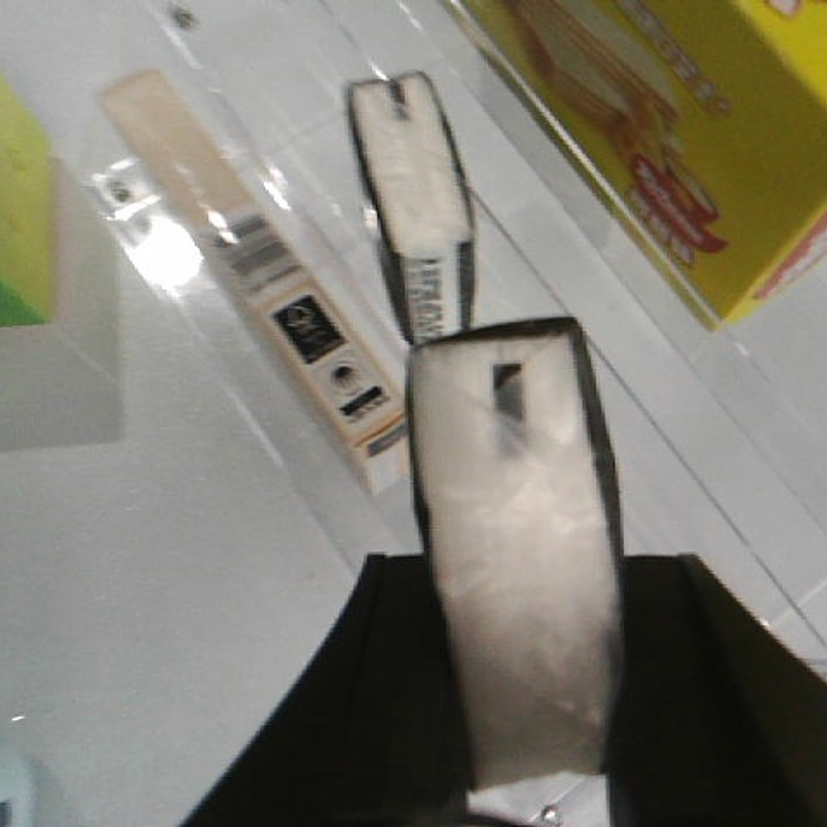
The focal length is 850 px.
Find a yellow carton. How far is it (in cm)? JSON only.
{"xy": [11, 162], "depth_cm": 33.8}
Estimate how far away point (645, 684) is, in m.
0.087
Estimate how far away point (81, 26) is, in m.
0.403
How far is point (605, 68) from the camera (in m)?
0.201
